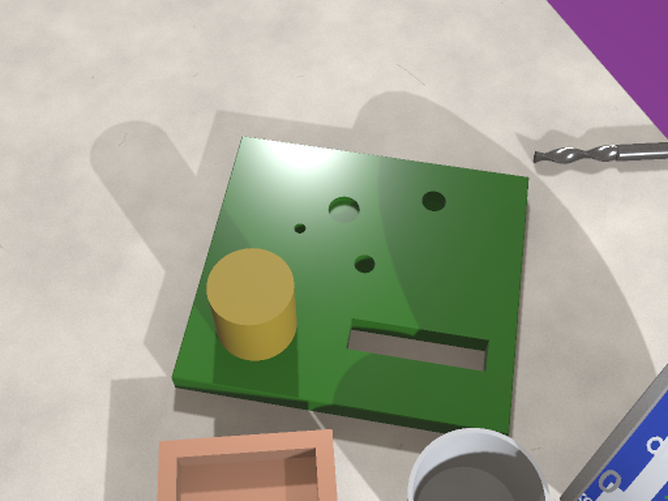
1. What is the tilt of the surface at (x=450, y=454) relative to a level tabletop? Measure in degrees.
83°
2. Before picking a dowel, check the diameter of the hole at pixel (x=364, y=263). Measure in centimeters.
1 centimeter
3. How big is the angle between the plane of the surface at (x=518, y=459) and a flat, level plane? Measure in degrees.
85°
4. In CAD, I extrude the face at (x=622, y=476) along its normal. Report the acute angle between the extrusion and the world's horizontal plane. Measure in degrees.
42°
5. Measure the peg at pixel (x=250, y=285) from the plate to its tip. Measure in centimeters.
4 centimeters
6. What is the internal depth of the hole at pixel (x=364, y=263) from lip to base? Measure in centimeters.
1 centimeter
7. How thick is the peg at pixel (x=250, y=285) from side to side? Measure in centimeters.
4 centimeters
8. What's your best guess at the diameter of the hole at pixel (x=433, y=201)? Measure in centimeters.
1 centimeter
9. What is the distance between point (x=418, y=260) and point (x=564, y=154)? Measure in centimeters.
10 centimeters
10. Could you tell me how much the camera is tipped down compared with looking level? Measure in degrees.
59°
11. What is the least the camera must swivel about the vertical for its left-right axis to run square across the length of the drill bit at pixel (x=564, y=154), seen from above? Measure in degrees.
86°
